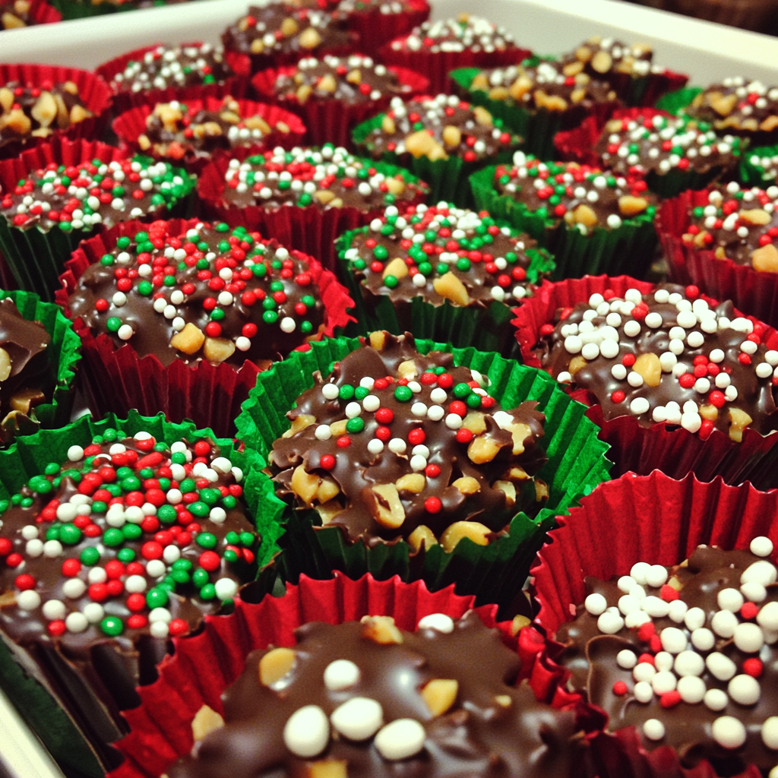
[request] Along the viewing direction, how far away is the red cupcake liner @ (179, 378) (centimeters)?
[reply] 15.1 centimeters.
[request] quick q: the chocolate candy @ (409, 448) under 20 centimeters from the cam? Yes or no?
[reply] Yes.
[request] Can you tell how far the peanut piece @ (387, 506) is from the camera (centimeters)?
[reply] 12.9 centimeters.
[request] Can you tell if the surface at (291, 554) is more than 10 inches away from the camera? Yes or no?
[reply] No.
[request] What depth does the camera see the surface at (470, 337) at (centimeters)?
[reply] 17.2 centimeters.
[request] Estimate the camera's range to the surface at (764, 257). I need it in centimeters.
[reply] 17.0 centimeters.
